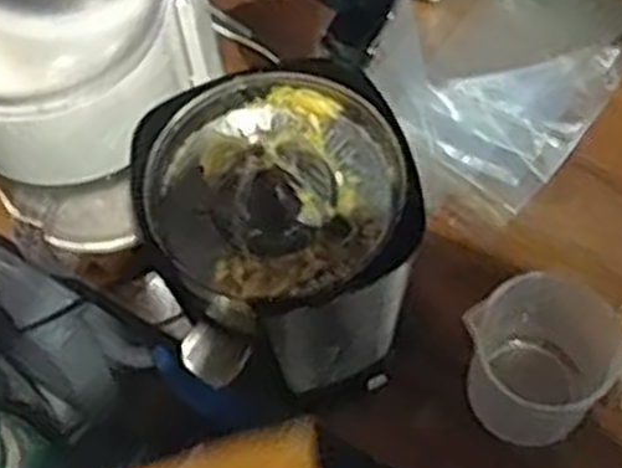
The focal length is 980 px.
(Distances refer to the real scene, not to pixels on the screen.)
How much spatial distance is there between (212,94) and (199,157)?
40 mm

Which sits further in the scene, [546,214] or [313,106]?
[546,214]

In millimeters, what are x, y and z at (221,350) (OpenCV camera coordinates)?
(-55, 72, 603)

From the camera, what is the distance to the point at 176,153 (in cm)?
61.5

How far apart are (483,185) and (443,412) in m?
0.201

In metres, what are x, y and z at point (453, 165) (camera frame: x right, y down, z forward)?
(0.121, -0.058, 0.825)

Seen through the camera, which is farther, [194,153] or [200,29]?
[200,29]

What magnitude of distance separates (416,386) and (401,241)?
20.3 cm

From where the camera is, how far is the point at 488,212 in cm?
80.8

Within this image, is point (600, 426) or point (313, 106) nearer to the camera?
point (313, 106)

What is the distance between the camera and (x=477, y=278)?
774mm

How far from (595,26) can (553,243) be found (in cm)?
24.2

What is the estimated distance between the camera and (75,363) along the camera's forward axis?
1.267 meters

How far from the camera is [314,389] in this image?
730mm

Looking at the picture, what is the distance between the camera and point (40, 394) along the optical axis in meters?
1.464

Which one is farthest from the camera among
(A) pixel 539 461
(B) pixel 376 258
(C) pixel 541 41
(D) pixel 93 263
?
(C) pixel 541 41

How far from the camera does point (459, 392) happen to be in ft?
2.414

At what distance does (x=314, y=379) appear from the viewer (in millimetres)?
732

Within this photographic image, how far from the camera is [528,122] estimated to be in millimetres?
834

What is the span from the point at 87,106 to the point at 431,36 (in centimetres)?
38.2

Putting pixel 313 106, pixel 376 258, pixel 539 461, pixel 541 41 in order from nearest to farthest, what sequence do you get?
1. pixel 376 258
2. pixel 313 106
3. pixel 539 461
4. pixel 541 41

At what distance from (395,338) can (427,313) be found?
0.122ft

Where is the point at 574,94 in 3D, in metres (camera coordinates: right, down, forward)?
(0.227, -0.120, 0.836)
